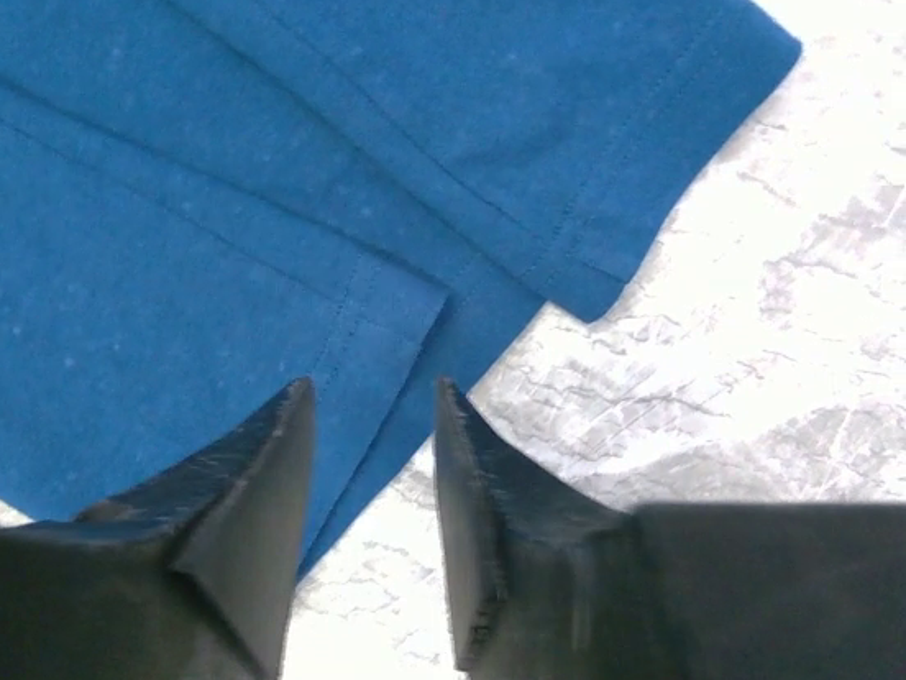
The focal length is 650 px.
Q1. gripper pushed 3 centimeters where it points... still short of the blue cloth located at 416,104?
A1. Yep

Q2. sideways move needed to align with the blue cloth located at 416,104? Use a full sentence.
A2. The off-center distance of the blue cloth located at 416,104 from the gripper centerline is 1.1 centimeters right.

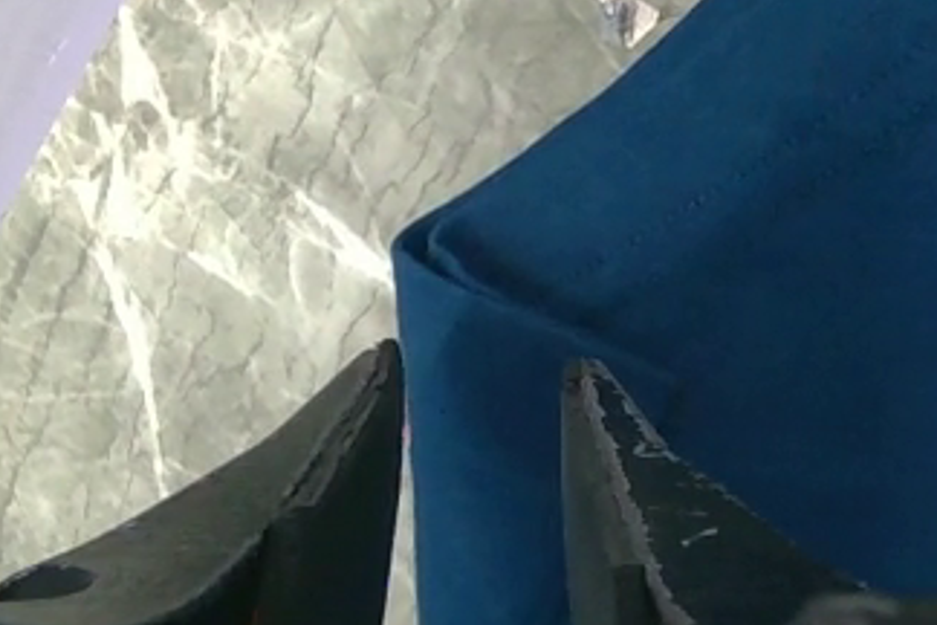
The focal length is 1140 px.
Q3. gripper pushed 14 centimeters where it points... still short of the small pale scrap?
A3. Nope

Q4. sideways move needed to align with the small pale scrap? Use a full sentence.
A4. The off-center distance of the small pale scrap from the gripper centerline is 2.1 centimeters right.

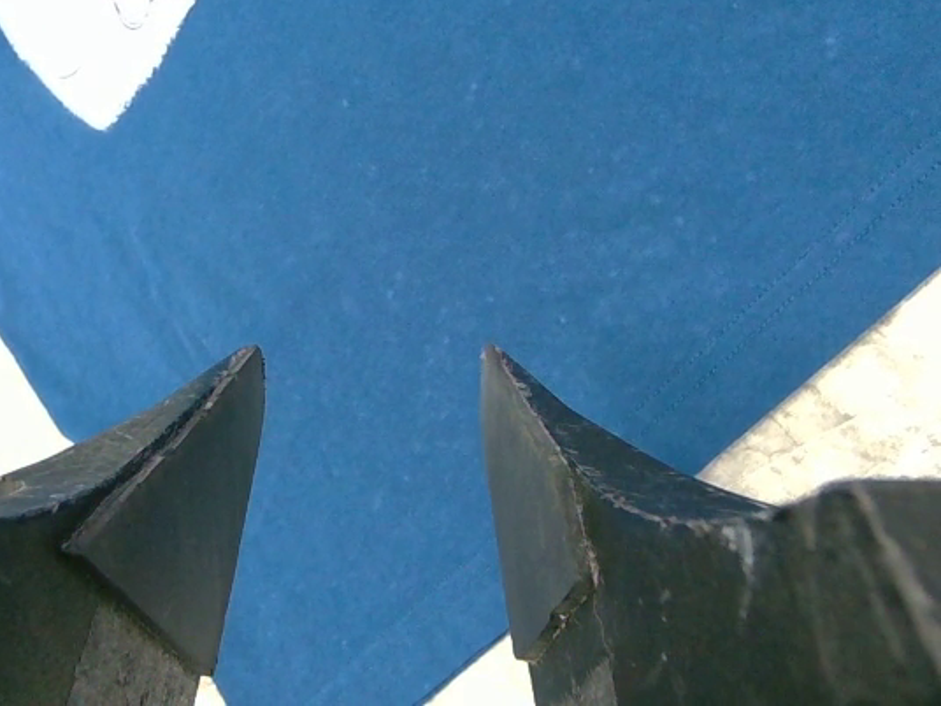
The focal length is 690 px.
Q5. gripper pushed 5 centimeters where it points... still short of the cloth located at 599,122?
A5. Yep

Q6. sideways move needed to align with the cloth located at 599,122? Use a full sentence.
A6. The off-center distance of the cloth located at 599,122 from the gripper centerline is 7.1 centimeters right.

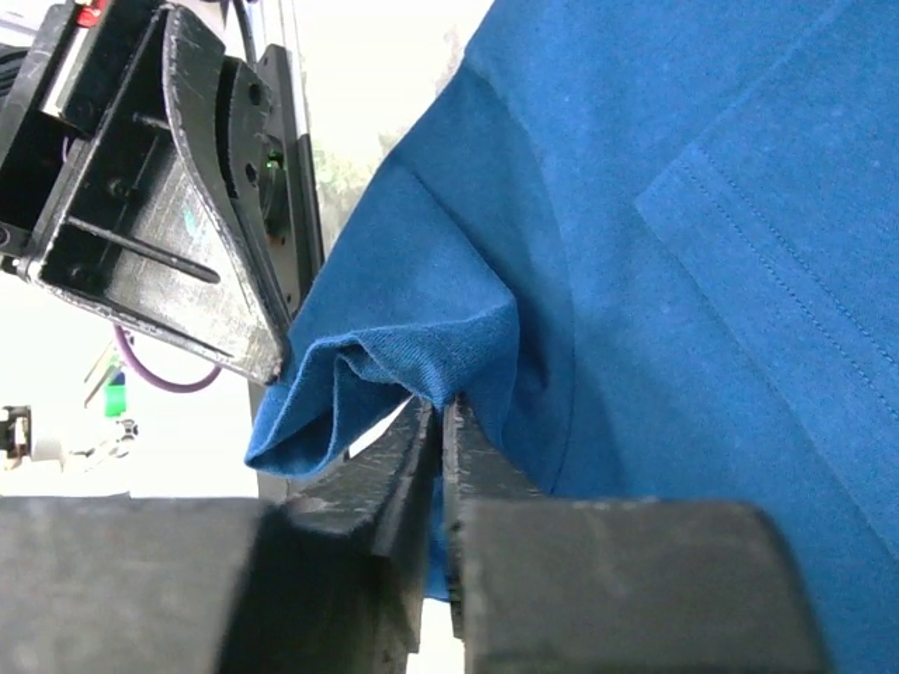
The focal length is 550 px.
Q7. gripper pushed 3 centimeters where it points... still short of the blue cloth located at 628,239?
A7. Yep

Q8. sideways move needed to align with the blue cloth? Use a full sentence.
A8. The off-center distance of the blue cloth from the gripper centerline is 6.0 centimeters right.

